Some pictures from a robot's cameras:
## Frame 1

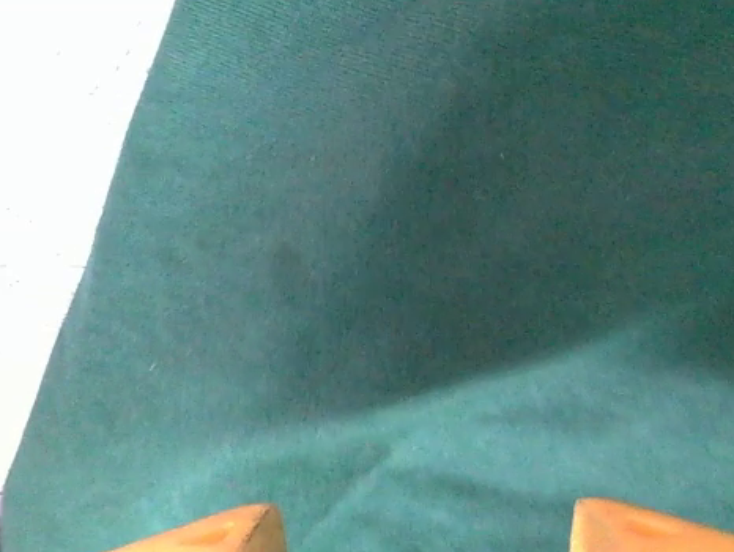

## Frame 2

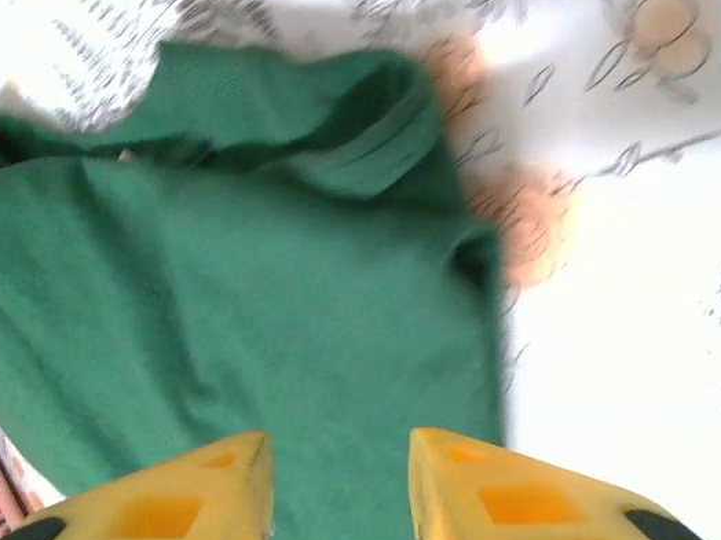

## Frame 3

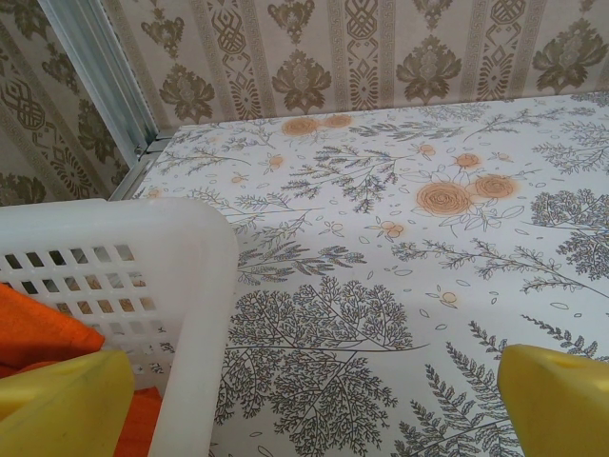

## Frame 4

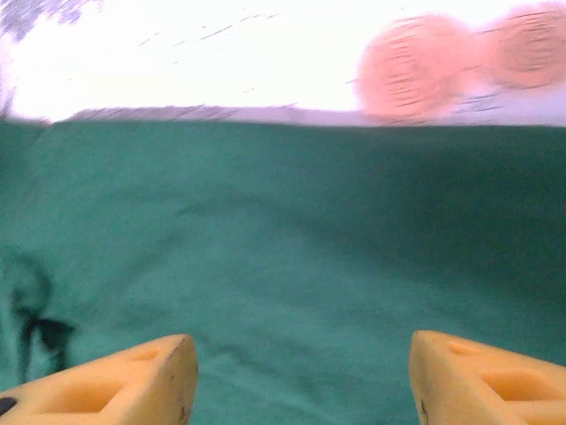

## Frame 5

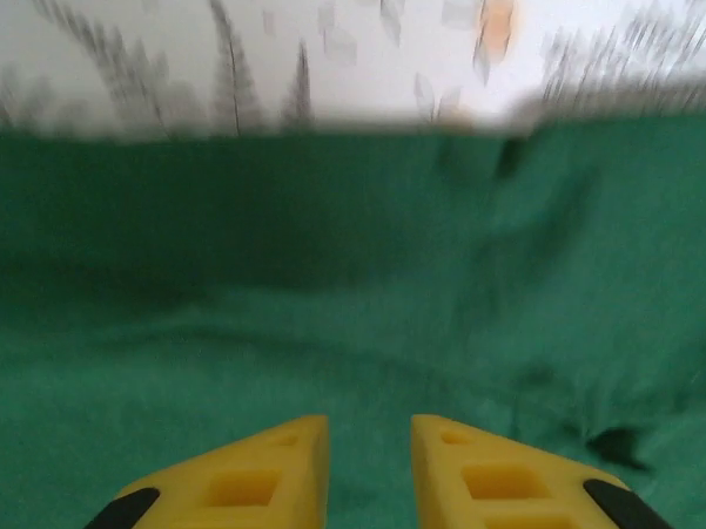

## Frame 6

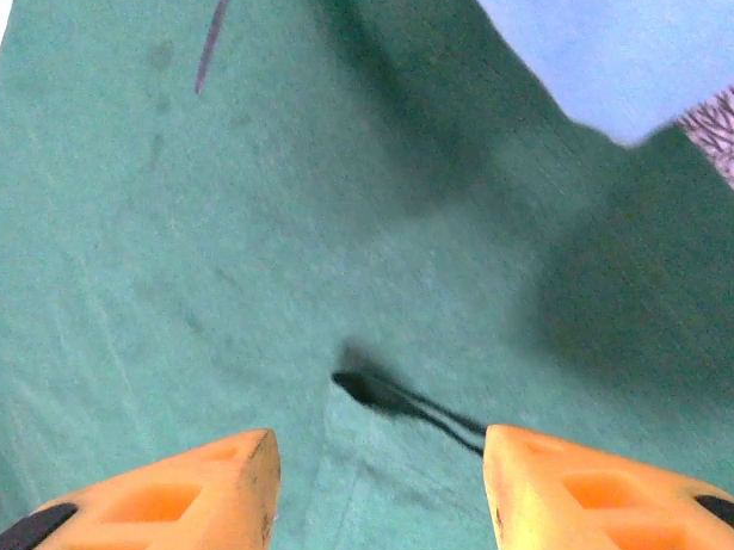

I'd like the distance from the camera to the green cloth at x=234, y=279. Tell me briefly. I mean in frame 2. 152 mm.
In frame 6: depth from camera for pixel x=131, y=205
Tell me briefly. Close to 195 mm.
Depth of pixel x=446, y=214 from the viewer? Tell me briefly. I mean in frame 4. Pixel x=446, y=214 sits about 133 mm away.
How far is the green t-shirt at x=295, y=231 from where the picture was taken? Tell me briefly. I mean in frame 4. The green t-shirt at x=295, y=231 sits about 159 mm away.
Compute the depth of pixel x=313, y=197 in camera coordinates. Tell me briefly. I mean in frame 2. The depth is 130 mm.
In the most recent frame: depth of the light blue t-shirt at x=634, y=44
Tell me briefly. It's roughly 57 mm from the lens.
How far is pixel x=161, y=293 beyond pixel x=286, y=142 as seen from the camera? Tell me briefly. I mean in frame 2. Something like 51 mm.
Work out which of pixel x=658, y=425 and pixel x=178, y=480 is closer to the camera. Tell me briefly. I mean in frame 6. The closer one is pixel x=178, y=480.
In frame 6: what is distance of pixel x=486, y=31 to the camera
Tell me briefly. The depth is 99 mm.
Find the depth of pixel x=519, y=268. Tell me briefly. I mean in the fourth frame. 122 mm, roughly.
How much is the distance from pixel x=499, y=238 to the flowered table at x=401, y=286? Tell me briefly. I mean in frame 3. My estimate is 78 mm.
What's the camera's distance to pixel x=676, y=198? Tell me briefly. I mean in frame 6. I'd say 87 mm.
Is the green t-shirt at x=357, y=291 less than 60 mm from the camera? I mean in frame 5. no
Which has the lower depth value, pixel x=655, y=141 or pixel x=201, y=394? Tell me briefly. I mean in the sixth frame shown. I'd say pixel x=655, y=141.
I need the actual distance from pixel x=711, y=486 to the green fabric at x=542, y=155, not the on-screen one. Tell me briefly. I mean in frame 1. My estimate is 70 mm.
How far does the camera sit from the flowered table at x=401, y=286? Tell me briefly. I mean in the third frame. 231 mm from the camera.
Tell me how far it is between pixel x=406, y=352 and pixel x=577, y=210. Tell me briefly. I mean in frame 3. Somewhere around 167 mm.
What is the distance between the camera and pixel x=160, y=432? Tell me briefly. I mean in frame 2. Roughly 210 mm.
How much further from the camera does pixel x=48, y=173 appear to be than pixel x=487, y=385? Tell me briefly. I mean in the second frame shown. 65 mm behind.
